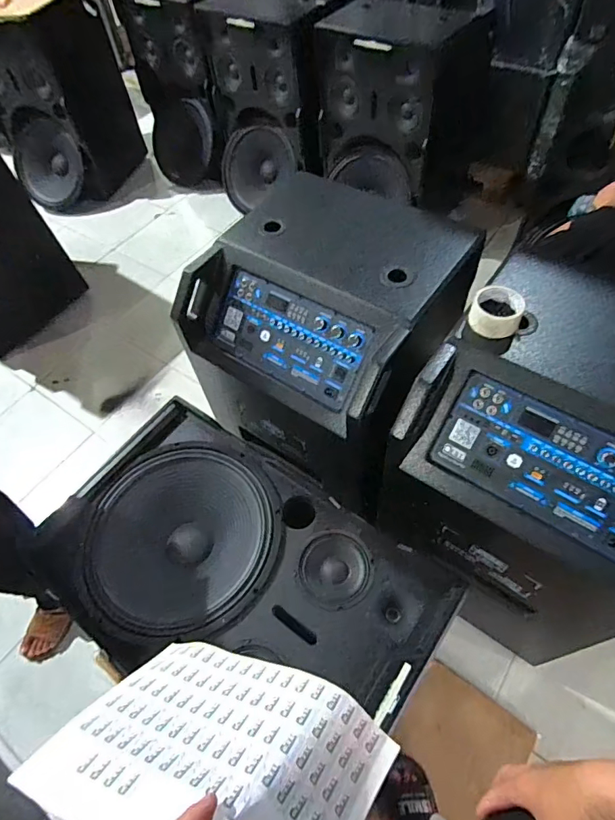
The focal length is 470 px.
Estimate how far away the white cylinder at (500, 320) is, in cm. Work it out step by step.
Endpoints: (467, 313), (524, 313)
True size: about 10.4 cm
Size in pixels = 524 - 467 = 57 px
Depth = focal length * true size / size in pixels = 470 * 10.4 / 57 = 85.8 cm
